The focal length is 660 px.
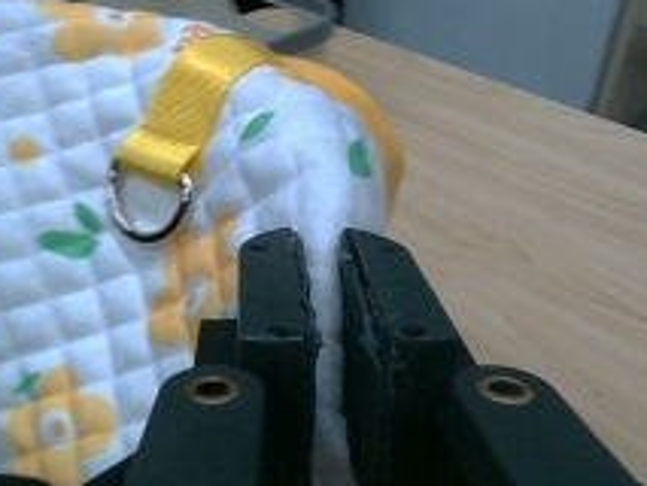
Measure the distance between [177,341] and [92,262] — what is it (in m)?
0.028

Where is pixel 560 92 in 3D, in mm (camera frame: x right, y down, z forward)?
(499, -319, 1452)

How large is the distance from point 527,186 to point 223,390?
0.410 m

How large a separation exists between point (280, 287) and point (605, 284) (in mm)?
328

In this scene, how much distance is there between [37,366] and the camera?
0.506ft

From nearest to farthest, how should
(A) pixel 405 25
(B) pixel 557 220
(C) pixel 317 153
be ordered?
(C) pixel 317 153 < (B) pixel 557 220 < (A) pixel 405 25

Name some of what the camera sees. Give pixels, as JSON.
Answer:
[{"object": "metal ring", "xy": [150, 201]}]

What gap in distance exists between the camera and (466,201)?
0.433 metres

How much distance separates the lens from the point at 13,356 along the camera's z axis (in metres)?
0.156

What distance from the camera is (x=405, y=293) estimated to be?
87mm

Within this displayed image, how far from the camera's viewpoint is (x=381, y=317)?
83 millimetres

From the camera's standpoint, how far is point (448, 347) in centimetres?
7.8

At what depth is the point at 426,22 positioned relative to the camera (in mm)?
1514

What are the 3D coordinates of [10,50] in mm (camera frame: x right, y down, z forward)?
(-76, -47, 154)

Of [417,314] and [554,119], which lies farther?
[554,119]

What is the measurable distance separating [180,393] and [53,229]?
101 mm

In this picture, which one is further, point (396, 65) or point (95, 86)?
point (396, 65)

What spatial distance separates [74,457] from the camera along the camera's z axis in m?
0.150
